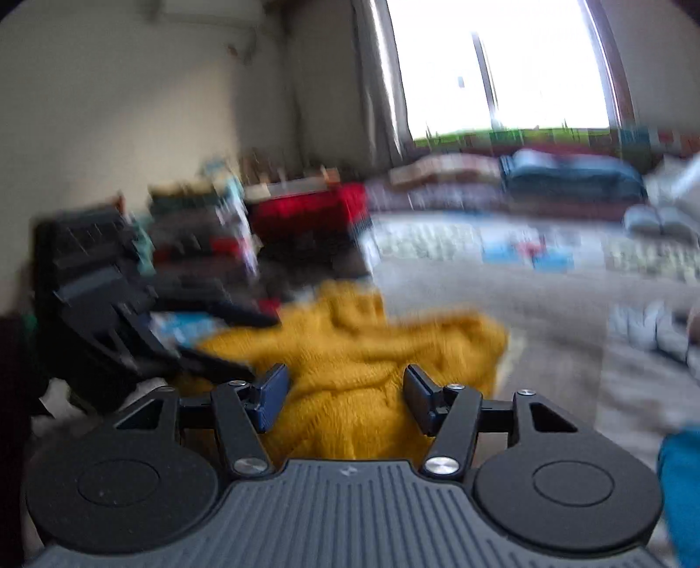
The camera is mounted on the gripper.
[request] Camera distance of the spot at (x=378, y=285) (mm)? Roughly is fine. Digits only.
[reply] 492
[request] What depth would a depth sensor at the camera report for the spot at (x=486, y=286) (mm)? Roughly is fine. Digits only.
[reply] 418
[request] How far does the camera sit from the spot at (x=541, y=369) (mm)? Roughly is fine. Digits only.
[reply] 229
[request] What distance separates the spot at (x=477, y=479) from the camera (mm)? Roughly is fine. Digits only.
[reply] 51
[request] What's the camera depth reading for the spot at (x=348, y=388) (mm)? Roughly is fine. Digits only.
[reply] 143
[request] Estimate, in the real 3D scene, the distance from the spot at (x=541, y=369) to the spot at (x=378, y=285). I need it in mm. Roughly is fine. Digits only.
[reply] 296
